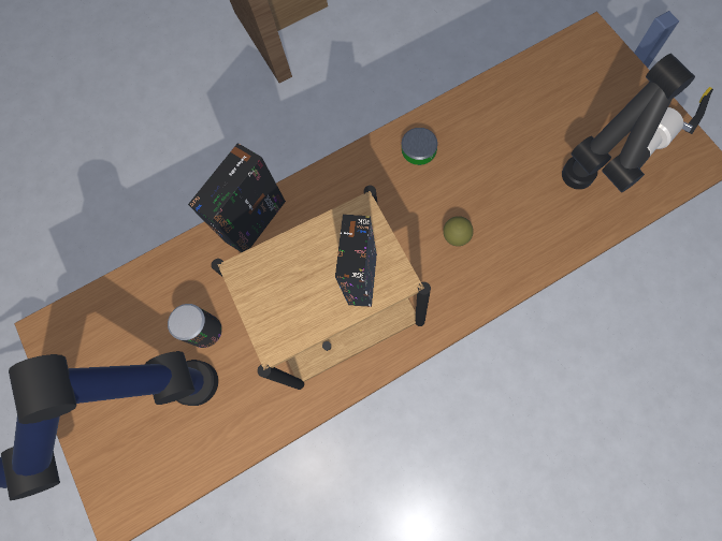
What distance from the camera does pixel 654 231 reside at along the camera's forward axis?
194.9cm

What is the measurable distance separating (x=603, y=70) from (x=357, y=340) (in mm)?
907

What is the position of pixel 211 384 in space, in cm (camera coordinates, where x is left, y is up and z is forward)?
(30.6, -23.5, 108.6)

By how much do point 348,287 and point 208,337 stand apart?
1.568ft

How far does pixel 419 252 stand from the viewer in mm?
1166

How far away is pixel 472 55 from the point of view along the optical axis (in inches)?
88.46

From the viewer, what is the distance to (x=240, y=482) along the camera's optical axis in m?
1.820

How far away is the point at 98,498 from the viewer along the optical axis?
3.523 ft

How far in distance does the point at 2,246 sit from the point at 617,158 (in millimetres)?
2255

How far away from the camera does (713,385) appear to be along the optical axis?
1.769 meters

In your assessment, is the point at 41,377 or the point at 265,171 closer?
the point at 41,377

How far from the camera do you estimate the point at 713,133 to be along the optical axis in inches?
80.56

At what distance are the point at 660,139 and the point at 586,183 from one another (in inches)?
6.70

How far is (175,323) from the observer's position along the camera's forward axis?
105.1 cm

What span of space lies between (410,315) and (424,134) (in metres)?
0.429

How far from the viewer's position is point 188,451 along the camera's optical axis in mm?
1085

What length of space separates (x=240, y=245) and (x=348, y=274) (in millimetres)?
524

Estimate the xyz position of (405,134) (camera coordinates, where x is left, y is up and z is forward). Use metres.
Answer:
(-0.106, 0.320, 1.217)

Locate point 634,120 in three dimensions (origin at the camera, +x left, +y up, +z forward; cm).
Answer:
(-54.1, 29.7, 99.6)
